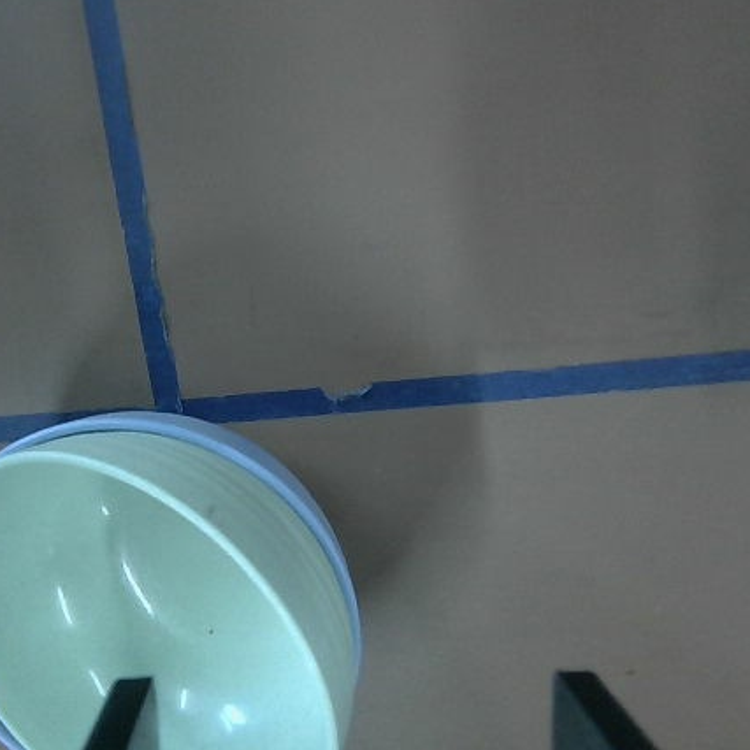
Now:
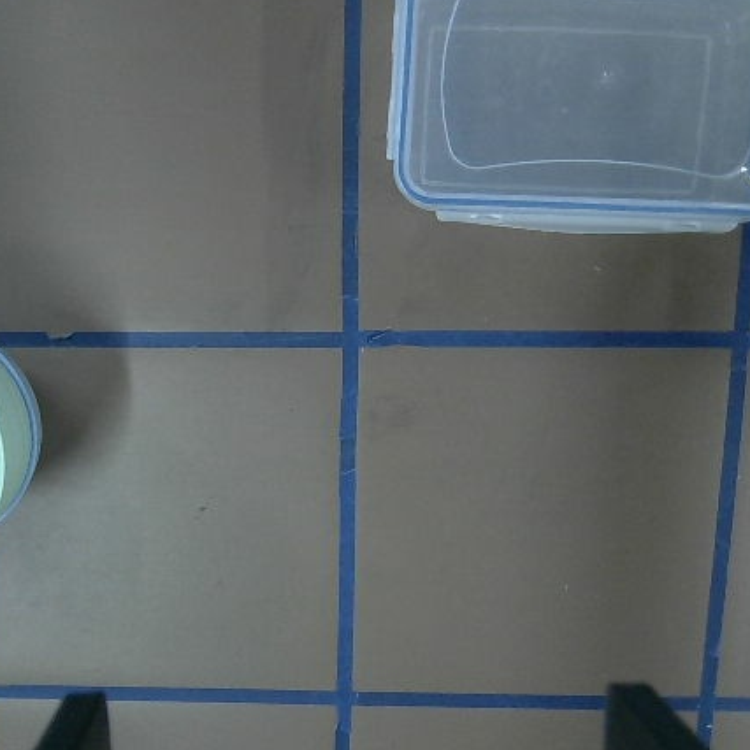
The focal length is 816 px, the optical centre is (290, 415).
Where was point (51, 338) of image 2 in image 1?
[333, 398]
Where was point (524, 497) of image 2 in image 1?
out of view
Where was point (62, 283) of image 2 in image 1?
[346, 295]
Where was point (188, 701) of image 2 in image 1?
out of view
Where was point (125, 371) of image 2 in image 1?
[472, 446]
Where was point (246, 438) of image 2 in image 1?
[721, 549]
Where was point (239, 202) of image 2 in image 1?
[720, 83]
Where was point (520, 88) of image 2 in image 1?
out of view
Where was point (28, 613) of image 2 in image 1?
out of view
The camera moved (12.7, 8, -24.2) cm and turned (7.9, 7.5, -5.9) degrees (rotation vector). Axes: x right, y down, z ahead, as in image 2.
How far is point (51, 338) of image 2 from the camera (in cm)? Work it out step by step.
Match in image 1: (333, 398)
Lens distortion: small
With the camera's turn undone = (333, 398) rotated by (-7.9, -7.5, 5.9) degrees = (222, 510)
Parallax in y = 510 − 338 = 172 px
Pixels from centre = 510 − 415 = 95 px
Depth = (focal length × move down − pixels from centre × move ahead) / parallax = (816 × 8 − 95 × (-24.2)) / 172 = (6528 − (-2299)) / 172 = 8827 / 172 = 51.3 cm
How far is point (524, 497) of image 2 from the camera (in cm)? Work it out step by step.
Match in image 1: out of view, so can't triangulate
Estimated depth ≈ 51.5 cm
